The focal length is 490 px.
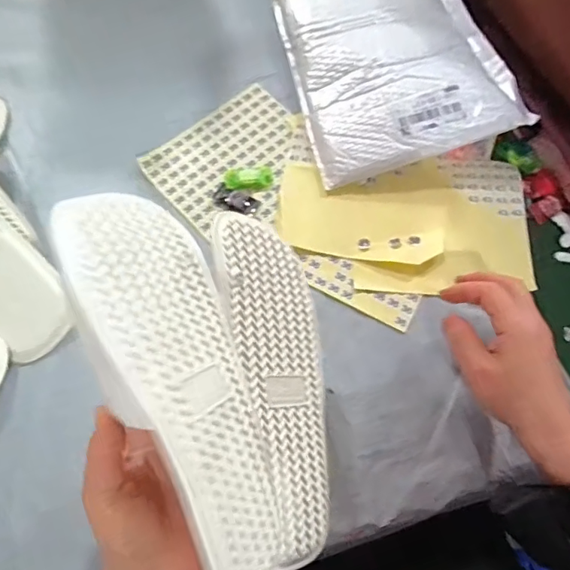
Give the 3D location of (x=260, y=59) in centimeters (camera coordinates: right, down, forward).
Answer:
(-2.9, -26.1, 58.5)

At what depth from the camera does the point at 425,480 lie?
408 millimetres

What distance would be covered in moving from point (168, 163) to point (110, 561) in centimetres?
38.5

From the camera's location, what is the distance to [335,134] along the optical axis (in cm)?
52.8

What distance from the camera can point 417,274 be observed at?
48.3 centimetres

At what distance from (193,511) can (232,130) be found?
1.386 ft

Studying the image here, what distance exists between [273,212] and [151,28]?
29.2 cm

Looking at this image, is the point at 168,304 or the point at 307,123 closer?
the point at 168,304

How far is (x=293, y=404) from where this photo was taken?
0.337 meters

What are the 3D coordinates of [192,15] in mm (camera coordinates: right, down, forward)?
(-113, -325, 612)

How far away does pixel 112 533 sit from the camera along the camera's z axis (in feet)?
0.880

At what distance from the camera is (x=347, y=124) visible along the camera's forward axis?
20.84 inches

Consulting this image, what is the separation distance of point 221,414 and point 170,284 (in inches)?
3.08

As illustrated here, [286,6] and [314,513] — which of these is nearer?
[314,513]

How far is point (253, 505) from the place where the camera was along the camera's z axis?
264 mm

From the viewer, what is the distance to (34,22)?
1.976ft

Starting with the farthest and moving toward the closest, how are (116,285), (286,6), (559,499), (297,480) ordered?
1. (286,6)
2. (559,499)
3. (297,480)
4. (116,285)

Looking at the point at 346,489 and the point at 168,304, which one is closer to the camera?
the point at 168,304

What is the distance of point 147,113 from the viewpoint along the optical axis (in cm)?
56.7

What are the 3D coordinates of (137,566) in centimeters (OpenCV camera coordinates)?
(-8.5, 16.1, 27.2)

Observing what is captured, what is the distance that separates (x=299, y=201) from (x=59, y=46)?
1.139 ft

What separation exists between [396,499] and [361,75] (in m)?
0.428

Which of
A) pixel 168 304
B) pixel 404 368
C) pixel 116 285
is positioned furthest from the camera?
pixel 404 368
